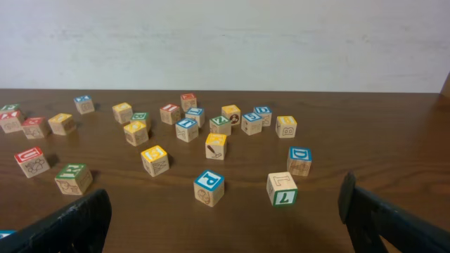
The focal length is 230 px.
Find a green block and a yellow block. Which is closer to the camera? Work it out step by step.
Green block: at (72, 169), depth ≈ 31.3 cm
Yellow block: at (155, 152), depth ≈ 34.5 cm
Compare the depths: 31.3 < 34.5
Closer to the camera: green block
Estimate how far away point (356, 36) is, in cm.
54.3
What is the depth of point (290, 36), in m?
0.548
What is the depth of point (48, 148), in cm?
40.3
